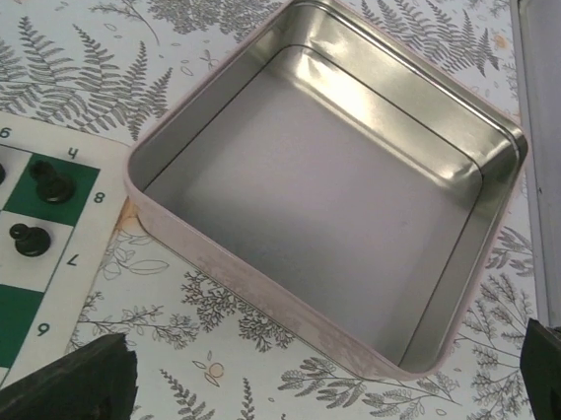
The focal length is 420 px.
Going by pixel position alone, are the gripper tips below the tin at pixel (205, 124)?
Yes

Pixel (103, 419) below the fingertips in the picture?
Yes

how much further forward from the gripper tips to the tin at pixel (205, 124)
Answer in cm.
19.5 centimeters

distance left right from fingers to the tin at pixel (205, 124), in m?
Left: 0.087 meters

